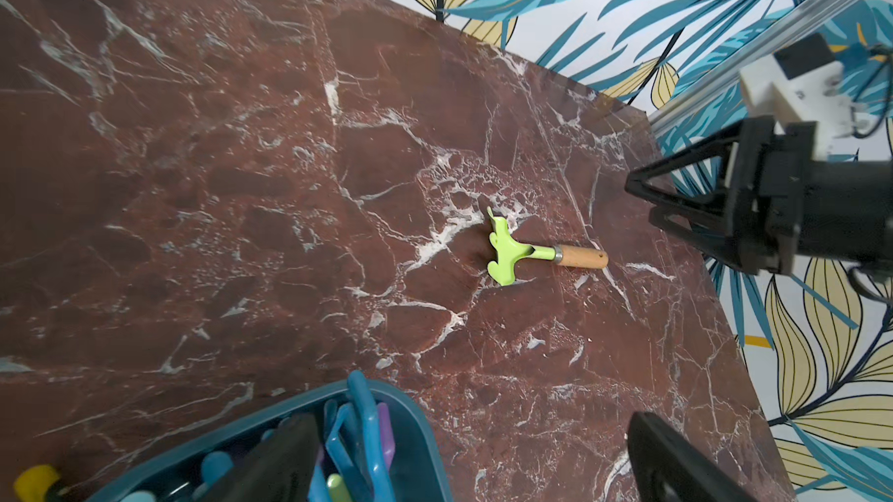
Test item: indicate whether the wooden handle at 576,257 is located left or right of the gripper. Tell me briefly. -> I'm going with right.
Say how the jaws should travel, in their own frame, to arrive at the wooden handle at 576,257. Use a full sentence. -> It's 4.8 in to the right, 4.1 in down and 10.9 in forward.
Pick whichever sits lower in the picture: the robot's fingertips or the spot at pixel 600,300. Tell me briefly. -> In the picture, the robot's fingertips appear lower than the spot at pixel 600,300.
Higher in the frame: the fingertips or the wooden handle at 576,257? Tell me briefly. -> In the frame, the wooden handle at 576,257 appears higher than the fingertips.
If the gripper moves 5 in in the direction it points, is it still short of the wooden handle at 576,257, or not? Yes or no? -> yes
